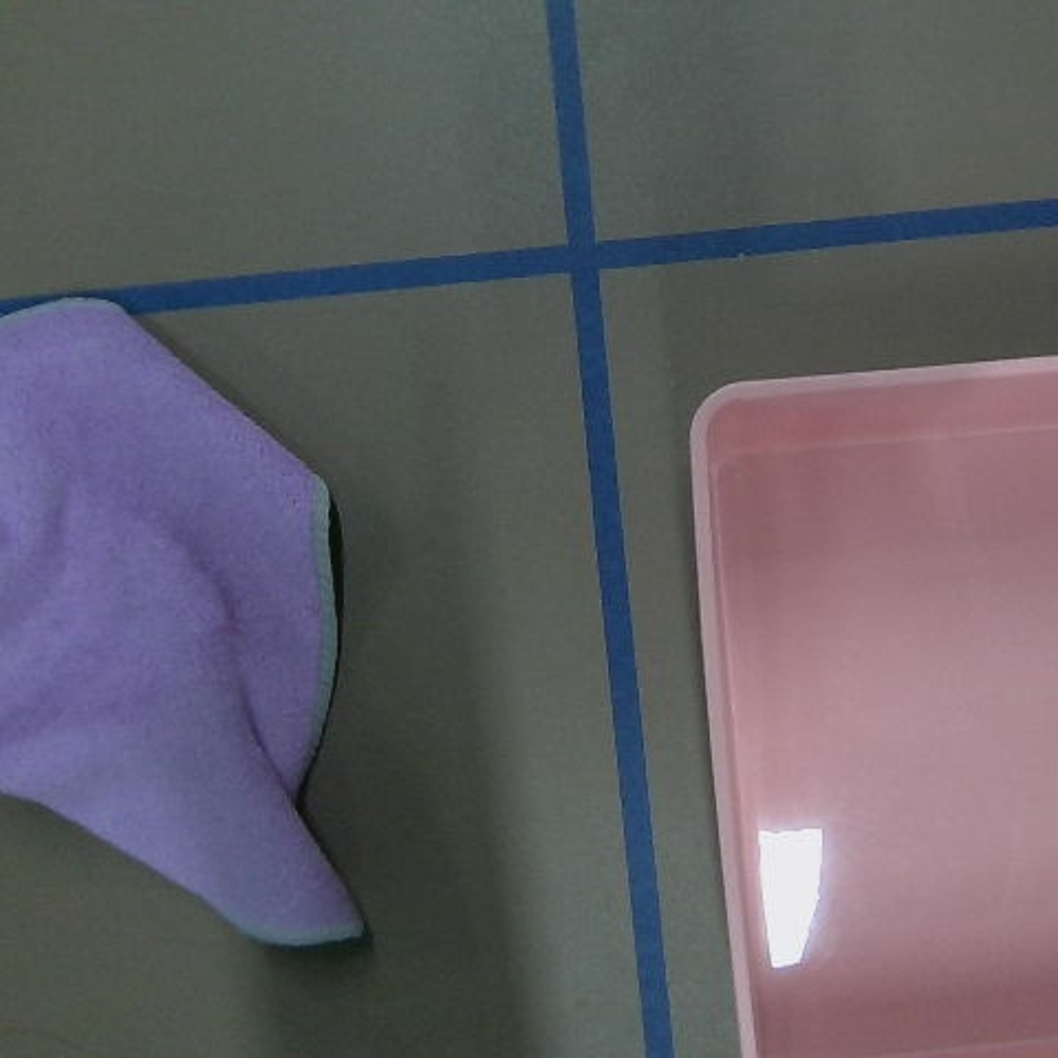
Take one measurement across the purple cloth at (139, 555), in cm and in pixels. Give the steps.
True span ≈ 19.6 cm
Endpoints: (119, 309), (166, 876)
Apparent span = √((166 - 119)² + (876 - 309)²) = 569 px
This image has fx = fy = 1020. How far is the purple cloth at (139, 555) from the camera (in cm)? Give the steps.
Distance from the camera = focal length · true span / apparent span = 1020 · 19.6 / 569 = 35.1 cm
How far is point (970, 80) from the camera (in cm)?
37.5
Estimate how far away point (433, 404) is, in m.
0.369
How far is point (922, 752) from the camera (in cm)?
36.6
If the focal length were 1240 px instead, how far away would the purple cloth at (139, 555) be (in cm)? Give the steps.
Distance from the camera = focal length · true span / apparent span = 1240 · 19.6 / 569 = 42.7 cm
